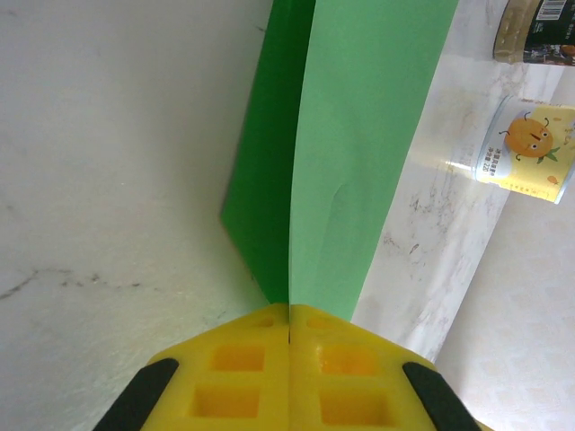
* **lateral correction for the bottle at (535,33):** right
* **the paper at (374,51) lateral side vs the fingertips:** right
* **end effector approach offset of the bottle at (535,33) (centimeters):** 14.9
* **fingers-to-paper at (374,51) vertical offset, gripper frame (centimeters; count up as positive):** 6.3
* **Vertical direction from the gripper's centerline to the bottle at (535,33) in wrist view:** up
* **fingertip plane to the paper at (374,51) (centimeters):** 5.3
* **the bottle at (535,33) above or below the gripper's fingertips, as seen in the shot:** above
